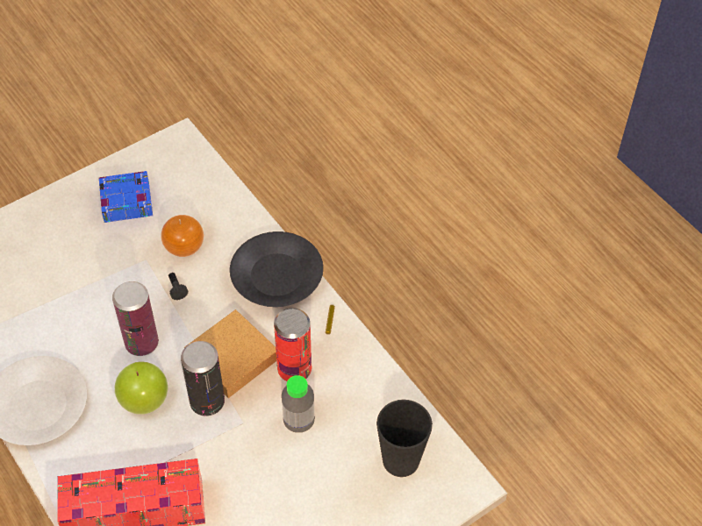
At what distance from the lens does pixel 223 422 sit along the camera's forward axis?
177.8cm

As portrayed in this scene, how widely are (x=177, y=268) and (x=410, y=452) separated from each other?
0.537 m

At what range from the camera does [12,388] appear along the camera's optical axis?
1801mm

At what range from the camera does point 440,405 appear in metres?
2.533

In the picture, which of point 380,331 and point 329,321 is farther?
point 380,331

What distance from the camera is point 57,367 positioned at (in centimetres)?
181.4

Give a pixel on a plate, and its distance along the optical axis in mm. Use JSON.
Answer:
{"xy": [39, 400], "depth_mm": 1793}

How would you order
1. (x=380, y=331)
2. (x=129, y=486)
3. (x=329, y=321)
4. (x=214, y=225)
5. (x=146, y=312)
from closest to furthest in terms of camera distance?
1. (x=129, y=486)
2. (x=146, y=312)
3. (x=329, y=321)
4. (x=214, y=225)
5. (x=380, y=331)

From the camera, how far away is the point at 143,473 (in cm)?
165.1

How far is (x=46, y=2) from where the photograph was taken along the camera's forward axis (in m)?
3.273

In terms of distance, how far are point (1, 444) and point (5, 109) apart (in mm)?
968

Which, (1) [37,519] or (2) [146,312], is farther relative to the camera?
(1) [37,519]

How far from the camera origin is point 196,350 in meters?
1.695

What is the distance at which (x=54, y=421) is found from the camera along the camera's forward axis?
177.2 centimetres

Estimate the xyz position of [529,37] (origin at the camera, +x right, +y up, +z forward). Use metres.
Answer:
(0.482, 0.609, 3.207)

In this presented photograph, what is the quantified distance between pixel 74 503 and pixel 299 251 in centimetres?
56.5

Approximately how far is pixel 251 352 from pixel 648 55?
1.321 metres

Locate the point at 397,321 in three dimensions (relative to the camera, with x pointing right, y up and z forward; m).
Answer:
(0.103, -0.131, 2.659)

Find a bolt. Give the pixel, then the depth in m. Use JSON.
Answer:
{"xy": [177, 288], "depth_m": 1.890}
